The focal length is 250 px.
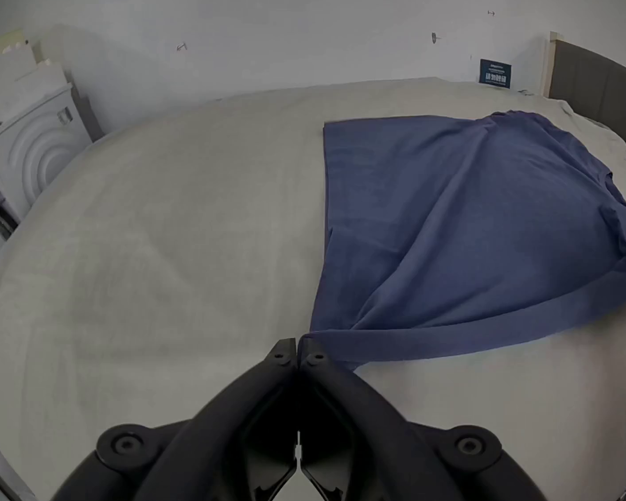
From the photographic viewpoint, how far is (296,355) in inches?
3.84

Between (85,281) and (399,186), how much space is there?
1.396 ft

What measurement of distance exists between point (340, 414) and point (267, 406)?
2.2cm

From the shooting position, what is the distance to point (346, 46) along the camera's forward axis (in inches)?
27.69

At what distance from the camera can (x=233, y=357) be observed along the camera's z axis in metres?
0.182

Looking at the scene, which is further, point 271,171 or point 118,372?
point 271,171

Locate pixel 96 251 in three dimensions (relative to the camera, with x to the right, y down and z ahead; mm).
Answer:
(-315, 9, 276)

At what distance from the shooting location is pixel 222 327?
19.9cm

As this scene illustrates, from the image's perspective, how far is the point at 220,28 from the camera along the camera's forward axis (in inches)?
25.02

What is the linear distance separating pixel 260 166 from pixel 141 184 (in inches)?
9.38

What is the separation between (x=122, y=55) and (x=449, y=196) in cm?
129.8

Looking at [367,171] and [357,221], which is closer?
[357,221]

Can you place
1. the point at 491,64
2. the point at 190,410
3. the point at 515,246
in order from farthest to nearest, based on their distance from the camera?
the point at 491,64
the point at 515,246
the point at 190,410

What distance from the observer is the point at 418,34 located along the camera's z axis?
64.0cm

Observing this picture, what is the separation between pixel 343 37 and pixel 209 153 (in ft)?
2.314

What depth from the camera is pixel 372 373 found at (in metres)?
0.166

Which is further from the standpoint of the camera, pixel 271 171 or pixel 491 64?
pixel 491 64

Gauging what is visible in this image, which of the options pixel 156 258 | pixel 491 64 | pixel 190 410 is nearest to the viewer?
pixel 190 410

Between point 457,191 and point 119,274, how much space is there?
41.5cm

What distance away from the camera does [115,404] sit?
0.148 metres

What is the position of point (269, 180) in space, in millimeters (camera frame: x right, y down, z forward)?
(-60, -96, 332)

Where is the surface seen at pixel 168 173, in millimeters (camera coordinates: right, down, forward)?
(-265, -138, 394)

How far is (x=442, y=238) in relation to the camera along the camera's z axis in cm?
22.3
